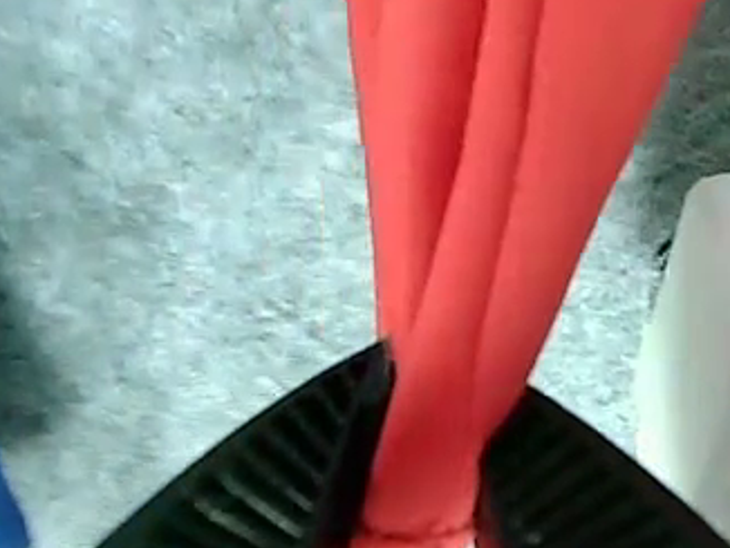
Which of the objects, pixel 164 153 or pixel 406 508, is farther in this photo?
pixel 164 153

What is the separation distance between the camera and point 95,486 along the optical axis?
0.226 m

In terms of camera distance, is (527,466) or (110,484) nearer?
(527,466)

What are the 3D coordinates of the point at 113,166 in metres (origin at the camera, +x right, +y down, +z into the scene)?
(-0.046, -0.020, 0.190)

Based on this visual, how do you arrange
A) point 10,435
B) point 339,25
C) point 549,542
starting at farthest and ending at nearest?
point 10,435, point 339,25, point 549,542

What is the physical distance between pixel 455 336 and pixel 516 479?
1.6 cm

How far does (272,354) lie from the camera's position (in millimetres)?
205

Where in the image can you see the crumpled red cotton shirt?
(536, 16)

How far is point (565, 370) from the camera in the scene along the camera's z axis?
20.4 cm

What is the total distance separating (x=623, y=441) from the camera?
0.692 feet

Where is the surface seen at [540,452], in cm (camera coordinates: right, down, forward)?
(1.9, 1.9, 10.9)

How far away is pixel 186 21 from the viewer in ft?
0.576

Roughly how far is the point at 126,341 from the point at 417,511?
0.340ft

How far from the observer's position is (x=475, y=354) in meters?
0.112

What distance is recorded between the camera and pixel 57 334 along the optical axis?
209 millimetres

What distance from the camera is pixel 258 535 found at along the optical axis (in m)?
0.098

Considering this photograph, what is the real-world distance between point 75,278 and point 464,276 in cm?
11.4
